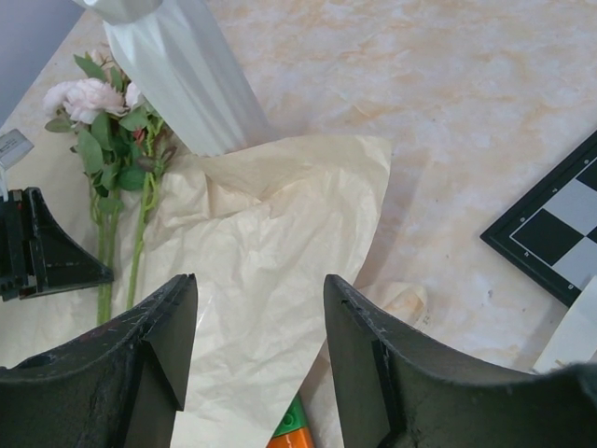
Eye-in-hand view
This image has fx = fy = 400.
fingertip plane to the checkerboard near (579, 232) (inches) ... 4
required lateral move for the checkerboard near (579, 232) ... right
